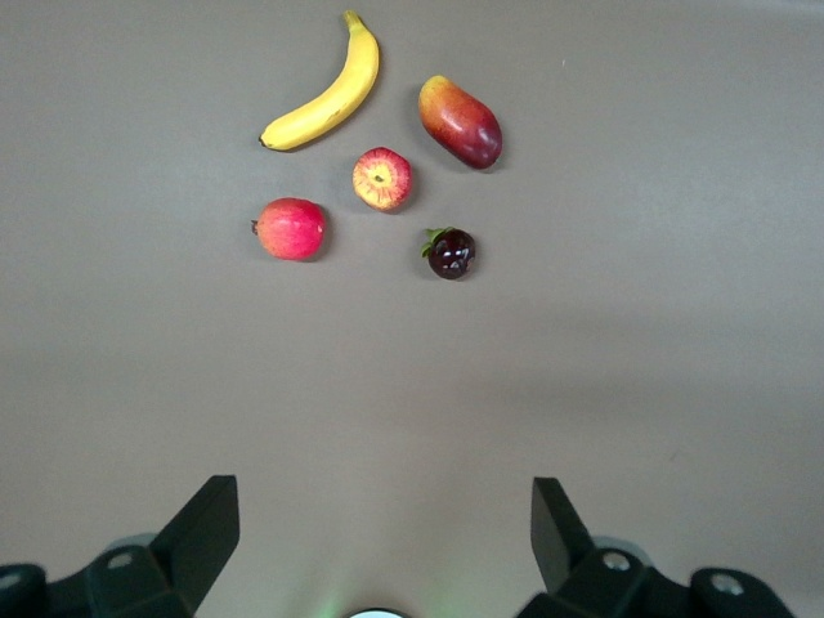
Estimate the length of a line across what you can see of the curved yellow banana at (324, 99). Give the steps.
Actual size ≈ 16.8 cm
Opposite edges: (290, 150), (371, 32)
Apparent size = √((371 − 290)² + (150 − 32)²) = 143 px
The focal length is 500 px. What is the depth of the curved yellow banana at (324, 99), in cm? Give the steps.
Depth = focal length × actual size ÷ apparent size = 500 × 16.8 ÷ 143 = 58.7 cm
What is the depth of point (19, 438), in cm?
70.9
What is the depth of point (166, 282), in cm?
66.5
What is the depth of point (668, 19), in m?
0.588
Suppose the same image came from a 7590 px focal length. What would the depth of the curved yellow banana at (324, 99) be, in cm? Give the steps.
Depth = focal length × actual size ÷ apparent size = 7590 × 16.8 ÷ 143 = 891.7 cm
